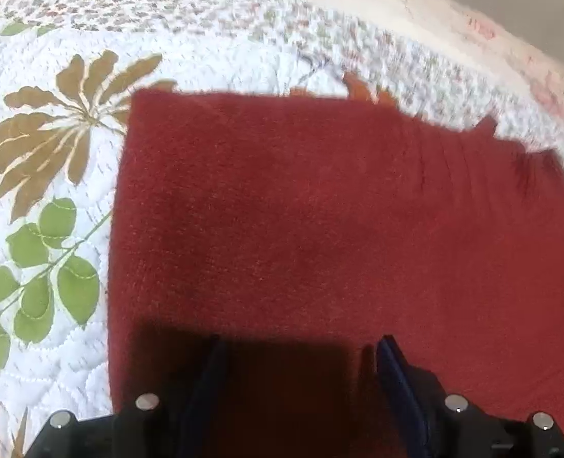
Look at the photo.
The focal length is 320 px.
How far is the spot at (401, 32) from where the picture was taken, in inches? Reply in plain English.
The distance between the lens and the spot at (401, 32) is 13 in.
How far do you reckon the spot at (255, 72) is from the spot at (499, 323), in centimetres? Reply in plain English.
The Euclidean distance from the spot at (255, 72) to the spot at (499, 323) measures 22 cm.
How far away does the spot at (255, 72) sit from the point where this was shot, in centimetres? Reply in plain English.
From where the picture was taken, the spot at (255, 72) is about 18 cm away.
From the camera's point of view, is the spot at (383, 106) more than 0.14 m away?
Yes
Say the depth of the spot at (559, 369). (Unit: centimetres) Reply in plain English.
In this image, the depth of the spot at (559, 369) is roughly 15 cm.
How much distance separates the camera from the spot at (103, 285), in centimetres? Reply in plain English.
The spot at (103, 285) sits 11 cm from the camera.
